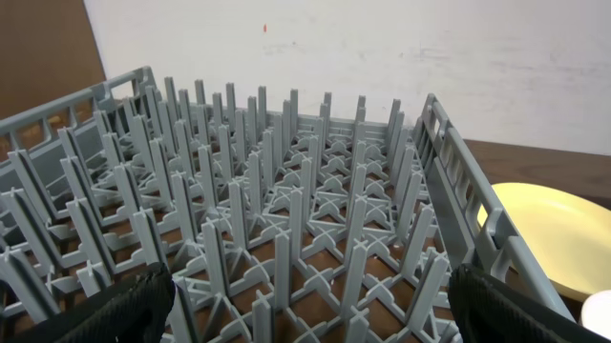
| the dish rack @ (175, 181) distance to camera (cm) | 27.3 |
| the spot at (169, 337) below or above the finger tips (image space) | below |
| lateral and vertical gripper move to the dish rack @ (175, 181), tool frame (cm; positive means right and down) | -11.6, 5.5 |
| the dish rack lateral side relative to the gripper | left |
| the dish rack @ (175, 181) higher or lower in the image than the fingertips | higher |
